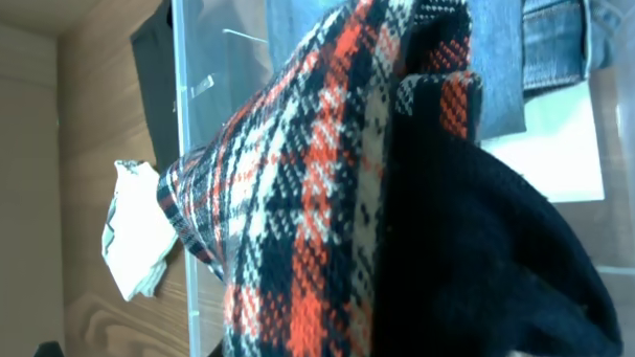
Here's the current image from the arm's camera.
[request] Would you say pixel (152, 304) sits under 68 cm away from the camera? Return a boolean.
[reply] True
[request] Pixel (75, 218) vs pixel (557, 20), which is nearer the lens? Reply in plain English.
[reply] Comparing how far pixel (75, 218) and pixel (557, 20) are from the camera, the nearer is pixel (557, 20).
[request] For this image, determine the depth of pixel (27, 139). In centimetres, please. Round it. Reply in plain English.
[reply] From the viewpoint of this photo, pixel (27, 139) is 73 cm away.
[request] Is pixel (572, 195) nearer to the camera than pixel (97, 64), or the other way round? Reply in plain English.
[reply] Of pixel (97, 64) and pixel (572, 195), the camera is closer to pixel (572, 195).
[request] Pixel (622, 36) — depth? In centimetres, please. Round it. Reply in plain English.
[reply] In camera coordinates, pixel (622, 36) has a depth of 21 cm.
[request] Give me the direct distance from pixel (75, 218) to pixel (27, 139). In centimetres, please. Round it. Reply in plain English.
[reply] Straight-line distance, pixel (75, 218) to pixel (27, 139): 21 cm.
